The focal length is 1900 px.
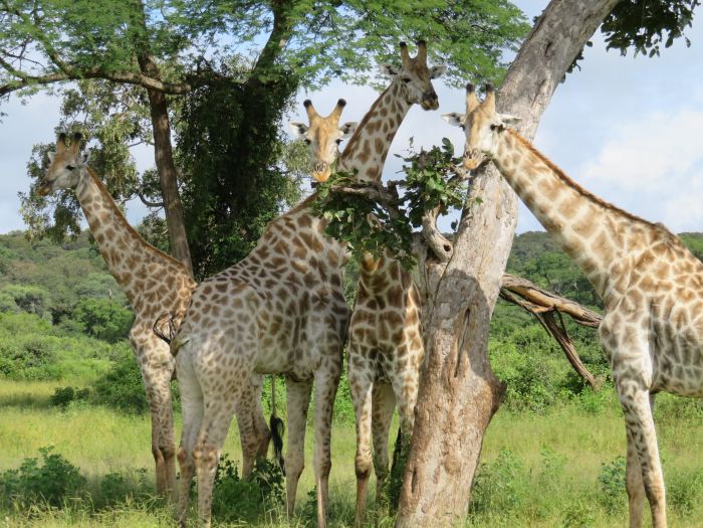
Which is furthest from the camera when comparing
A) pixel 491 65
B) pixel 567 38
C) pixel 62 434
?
pixel 491 65

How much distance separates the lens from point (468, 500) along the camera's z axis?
1485cm

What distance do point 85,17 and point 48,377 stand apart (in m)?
17.2

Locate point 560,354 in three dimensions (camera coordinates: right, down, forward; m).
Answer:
(4.82, 2.08, 43.75)

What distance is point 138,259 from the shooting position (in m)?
20.7

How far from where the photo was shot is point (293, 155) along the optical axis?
42687mm

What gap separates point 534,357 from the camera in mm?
34875

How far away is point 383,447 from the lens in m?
16.4

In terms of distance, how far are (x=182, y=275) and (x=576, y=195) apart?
688cm

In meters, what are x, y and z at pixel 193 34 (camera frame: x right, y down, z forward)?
(-2.95, -4.27, 35.41)

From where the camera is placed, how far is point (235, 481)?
17.8 meters

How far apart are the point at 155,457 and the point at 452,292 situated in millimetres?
5526

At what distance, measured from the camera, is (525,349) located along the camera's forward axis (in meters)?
43.4

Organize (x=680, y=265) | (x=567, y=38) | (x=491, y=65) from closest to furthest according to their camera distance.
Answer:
(x=680, y=265), (x=567, y=38), (x=491, y=65)

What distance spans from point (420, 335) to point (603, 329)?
8.85ft

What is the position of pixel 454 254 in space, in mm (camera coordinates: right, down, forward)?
(818, -72, 15086)

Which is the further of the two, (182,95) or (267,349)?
(182,95)

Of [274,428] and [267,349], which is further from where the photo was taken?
[274,428]

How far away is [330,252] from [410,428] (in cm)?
210

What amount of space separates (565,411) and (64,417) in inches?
345

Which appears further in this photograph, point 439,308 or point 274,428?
point 274,428

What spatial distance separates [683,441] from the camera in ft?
87.2

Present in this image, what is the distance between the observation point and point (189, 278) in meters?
20.6
